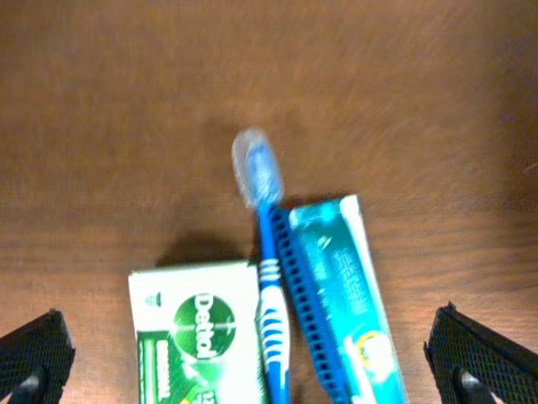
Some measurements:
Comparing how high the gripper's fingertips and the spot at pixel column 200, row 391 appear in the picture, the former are higher.
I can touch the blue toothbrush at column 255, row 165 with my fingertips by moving 0.2 cm right, 1.2 cm up and 8.8 cm forward.
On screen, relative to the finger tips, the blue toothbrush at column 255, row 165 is higher.
